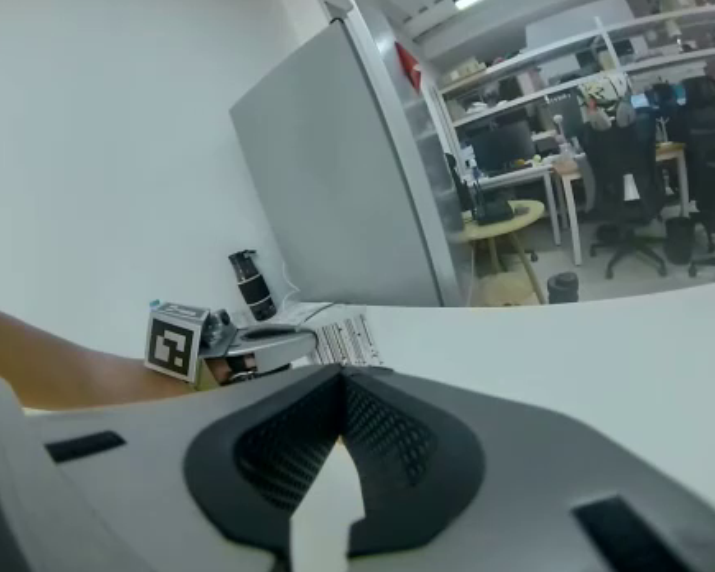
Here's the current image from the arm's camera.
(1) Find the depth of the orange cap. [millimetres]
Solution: Not in frame.
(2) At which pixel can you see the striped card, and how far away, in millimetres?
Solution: (344, 341), 309 mm
